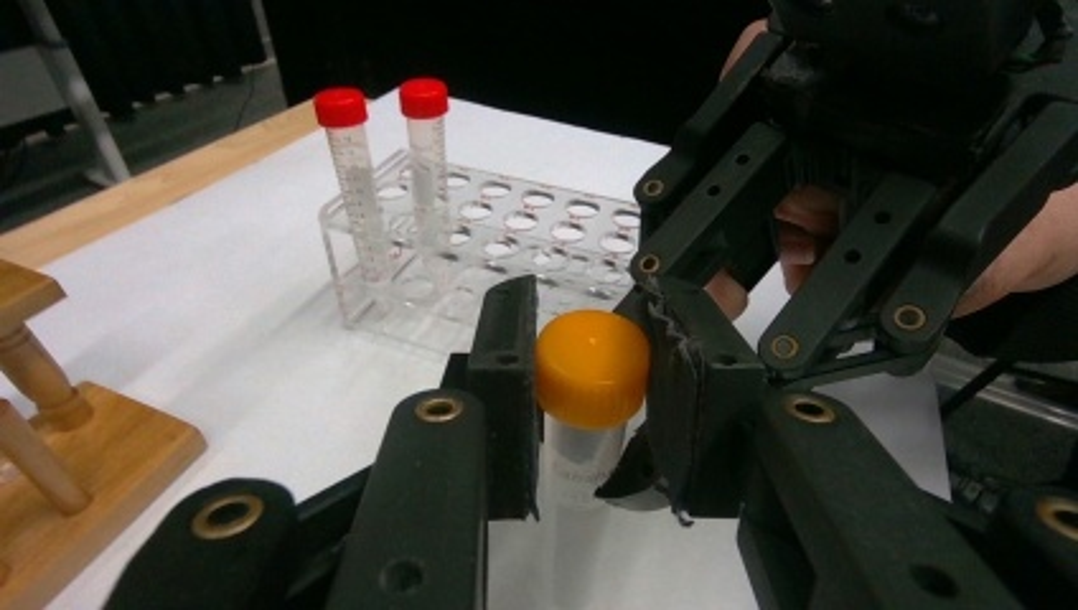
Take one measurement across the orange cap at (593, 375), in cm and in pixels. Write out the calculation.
Actual size: about 2.1 cm
Opposite edges: (593, 311), (593, 428)
Size in pixels = 428 - 311 = 117 px
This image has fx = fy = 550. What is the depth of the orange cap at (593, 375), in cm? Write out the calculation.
Depth = focal length * actual size / size in pixels = 550 * 2.1 / 117 = 9.9 cm
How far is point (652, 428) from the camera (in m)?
0.092
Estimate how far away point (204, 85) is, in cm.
214.6
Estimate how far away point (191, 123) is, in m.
1.922
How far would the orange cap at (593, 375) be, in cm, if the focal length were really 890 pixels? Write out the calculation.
Depth = focal length * actual size / size in pixels = 890 * 2.1 / 117 = 16.0 cm
